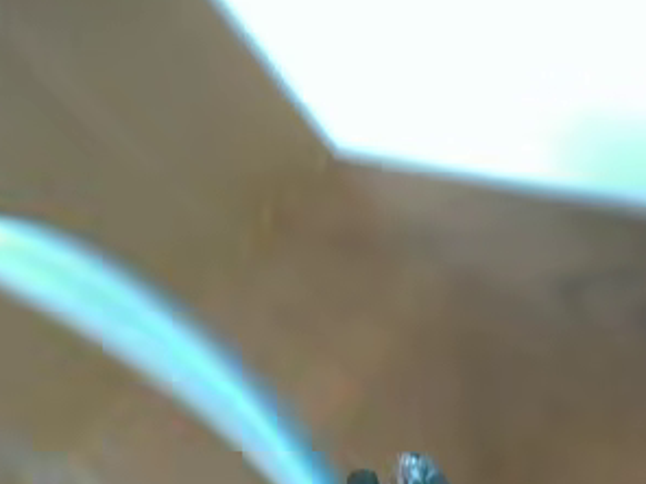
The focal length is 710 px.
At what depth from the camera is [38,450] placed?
961 mm

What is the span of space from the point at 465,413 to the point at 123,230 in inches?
21.56

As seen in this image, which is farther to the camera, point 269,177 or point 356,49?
point 269,177

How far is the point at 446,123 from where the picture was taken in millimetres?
791

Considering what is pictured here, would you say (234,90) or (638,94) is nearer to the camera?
(638,94)

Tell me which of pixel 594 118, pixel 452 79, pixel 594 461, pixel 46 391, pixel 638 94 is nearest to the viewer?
pixel 594 461

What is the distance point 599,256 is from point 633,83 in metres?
0.16

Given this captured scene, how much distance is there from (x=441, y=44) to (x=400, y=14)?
52 millimetres

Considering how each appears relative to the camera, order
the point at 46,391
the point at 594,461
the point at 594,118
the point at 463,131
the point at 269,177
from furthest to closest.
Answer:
the point at 269,177
the point at 46,391
the point at 463,131
the point at 594,118
the point at 594,461

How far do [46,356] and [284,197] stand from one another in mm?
388

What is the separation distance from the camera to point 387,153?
3.191 feet

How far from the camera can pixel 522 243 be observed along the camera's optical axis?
693mm

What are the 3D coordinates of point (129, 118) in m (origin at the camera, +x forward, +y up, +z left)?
(0.923, 0.154, 0.241)

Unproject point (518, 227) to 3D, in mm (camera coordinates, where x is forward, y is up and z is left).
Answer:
(713, 14, -200)

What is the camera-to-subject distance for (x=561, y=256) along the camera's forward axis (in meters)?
0.65

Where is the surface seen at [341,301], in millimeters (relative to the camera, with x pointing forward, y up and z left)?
(809, -69, -23)

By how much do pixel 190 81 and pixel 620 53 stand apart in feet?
1.93

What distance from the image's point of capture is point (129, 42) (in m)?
0.90

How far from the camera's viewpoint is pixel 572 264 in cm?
63.6

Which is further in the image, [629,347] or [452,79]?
[452,79]

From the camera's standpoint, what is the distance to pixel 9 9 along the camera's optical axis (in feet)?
2.74

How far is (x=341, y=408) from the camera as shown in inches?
27.16

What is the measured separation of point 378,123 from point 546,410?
48.3 cm
